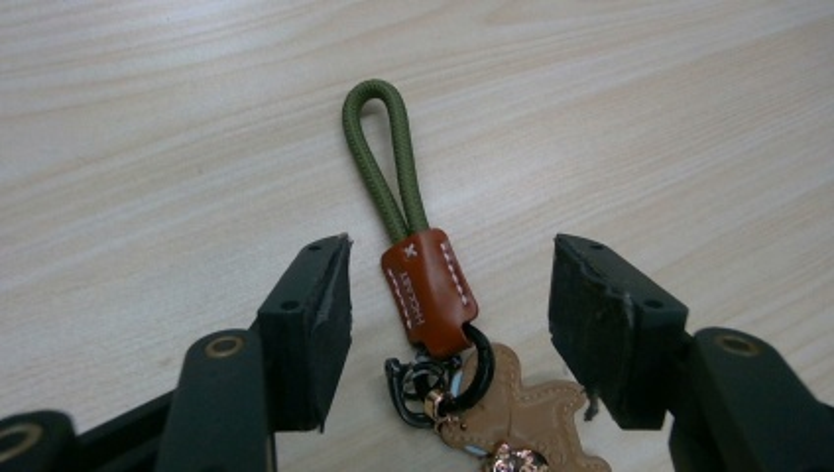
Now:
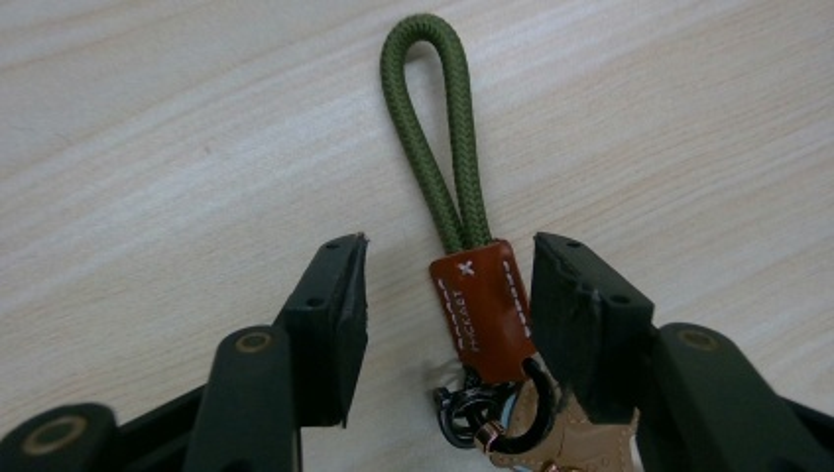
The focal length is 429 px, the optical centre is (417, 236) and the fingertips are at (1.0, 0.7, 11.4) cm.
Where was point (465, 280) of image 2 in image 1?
[409, 261]
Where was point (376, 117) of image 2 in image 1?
[337, 151]
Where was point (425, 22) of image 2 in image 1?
[377, 84]
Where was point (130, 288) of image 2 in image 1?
[110, 277]
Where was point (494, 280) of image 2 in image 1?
[434, 258]
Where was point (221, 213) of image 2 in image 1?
[202, 218]
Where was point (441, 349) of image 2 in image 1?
[394, 335]
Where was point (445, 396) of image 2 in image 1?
[396, 365]
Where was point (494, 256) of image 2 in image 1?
[432, 238]
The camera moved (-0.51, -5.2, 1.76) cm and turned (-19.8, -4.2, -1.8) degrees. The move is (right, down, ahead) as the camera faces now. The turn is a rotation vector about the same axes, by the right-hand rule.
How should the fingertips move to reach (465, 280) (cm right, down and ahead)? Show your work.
Same point in image 1: (409, 261)
Lens distortion: small
Corrected for the turn = (409, 261) rotated by (19.8, 4.2, 1.8) degrees = (443, 109)
Shift in y = 109 - 280 = -171 px
Pixels from centre = 109 - 236 = -127 px
Depth = (focal length × move down - pixels from centre × move ahead) / shift = (429 × (-5.2) - (-127) × 1.76) / (-171) = (-2230.8 - (-223.52)) / (-171) = -2007.28 / (-171) = 11.7 cm
Right of the camera = (x - centre x) × depth / focal length = (465 - 417) × 11.7 / 429 = 1.3 cm
Down from the camera = (y - centre y) × depth / focal length = (280 - 236) × 11.7 / 429 = 1.2 cm
Offset = (right, down, depth) - fingertips = (1.3, 1.2, 11.7) - (1.0, 0.7, 11.4) = (0.3, 0.5, 0.3) cm
Between the fingers? yes
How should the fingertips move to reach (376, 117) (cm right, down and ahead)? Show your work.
Same point in image 1: (337, 151)
Lens distortion: small
Corrected for the turn = (337, 151) rotated by (19.8, 4.2, 1.8) degrees = (366, -22)
Shift in y = -22 - 117 = -139 px
Pixels from centre = -22 - 236 = -258 px
Depth = (focal length × move down - pixels from centre × move ahead) / shift = (429 × (-5.2) - (-258) × 1.76) / (-139) = (-2230.8 - (-454.08)) / (-139) = -1776.72 / (-139) = 12.8 cm
Right of the camera = (x - centre x) × depth / focal length = (376 - 417) × 12.8 / 429 = -1.2 cm
Down from the camera = (y - centre y) × depth / focal length = (117 - 236) × 12.8 / 429 = -3.6 cm
Offset = (right, down, depth) - fingertips = (-1.2, -3.6, 12.8) - (1.0, 0.7, 11.4) = (-2.2, -4.3, 1.4) cm
Between the fingers? no
